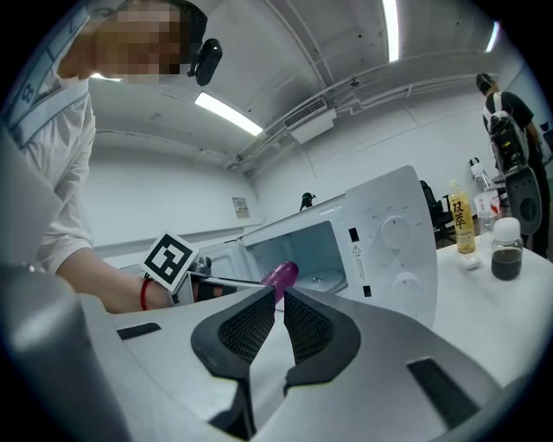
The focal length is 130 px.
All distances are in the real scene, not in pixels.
<question>Could you work out the distance between the point at 197,229 and the point at 314,140?</question>
<answer>approx. 3.05 m</answer>
<question>The point at 221,107 and the point at 314,140: how much farther off is the second one?</question>
<answer>approx. 1.33 m</answer>
<question>How far into the scene is the point at 178,205, counting from the camera?</question>
<answer>approx. 1.90 m</answer>
<question>What's the z-distance of the point at 197,229 from the camera?</question>
<answer>approx. 2.08 m</answer>
<question>Let me know the depth of the point at 282,343.</question>
<answer>approx. 0.24 m</answer>
<question>Next: the point at 324,139 or the point at 233,118, which is closer to the camera?</question>
<answer>the point at 233,118</answer>
<question>Taking depth into account, what's the distance between the point at 324,139 and the point at 221,107?</question>
<answer>approx. 2.17 m</answer>
